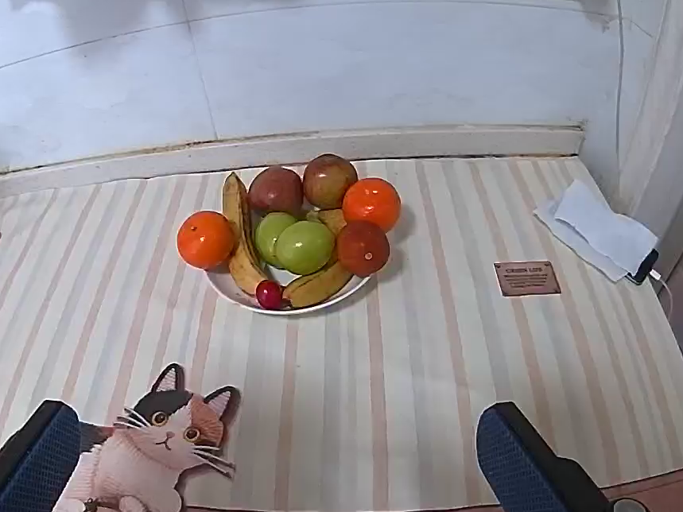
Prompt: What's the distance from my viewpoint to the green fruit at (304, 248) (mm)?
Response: 509 millimeters

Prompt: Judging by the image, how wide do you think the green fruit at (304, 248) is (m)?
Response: 0.058 meters

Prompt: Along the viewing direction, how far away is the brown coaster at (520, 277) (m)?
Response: 0.537 meters

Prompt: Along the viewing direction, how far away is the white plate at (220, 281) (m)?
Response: 0.555 meters

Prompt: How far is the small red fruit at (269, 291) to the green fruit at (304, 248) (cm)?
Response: 5.9 centimeters

